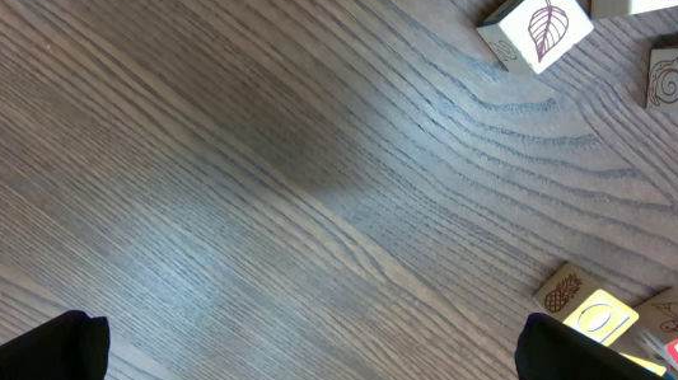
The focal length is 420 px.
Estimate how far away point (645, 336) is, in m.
0.229
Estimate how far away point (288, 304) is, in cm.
26.1
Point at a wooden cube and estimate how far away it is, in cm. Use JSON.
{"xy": [531, 31], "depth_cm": 17.8}
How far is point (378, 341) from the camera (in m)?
0.266
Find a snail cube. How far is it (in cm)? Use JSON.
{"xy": [672, 98], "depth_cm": 19.4}
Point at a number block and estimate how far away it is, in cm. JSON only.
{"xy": [570, 296], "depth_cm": 22.4}
